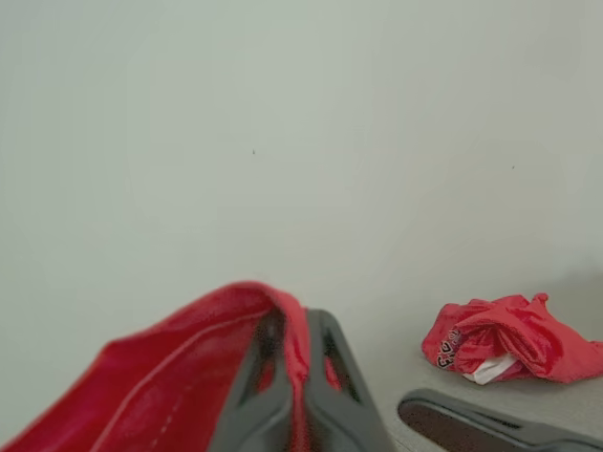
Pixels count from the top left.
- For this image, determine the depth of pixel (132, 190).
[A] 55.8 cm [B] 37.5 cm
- A
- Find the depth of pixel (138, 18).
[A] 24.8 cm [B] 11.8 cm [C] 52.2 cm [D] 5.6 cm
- C
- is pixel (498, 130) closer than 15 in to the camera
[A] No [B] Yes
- A
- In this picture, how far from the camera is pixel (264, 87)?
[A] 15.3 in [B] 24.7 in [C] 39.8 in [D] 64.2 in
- B
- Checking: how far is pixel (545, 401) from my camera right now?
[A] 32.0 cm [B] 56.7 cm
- B
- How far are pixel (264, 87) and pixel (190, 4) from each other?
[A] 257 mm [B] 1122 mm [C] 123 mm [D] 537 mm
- C
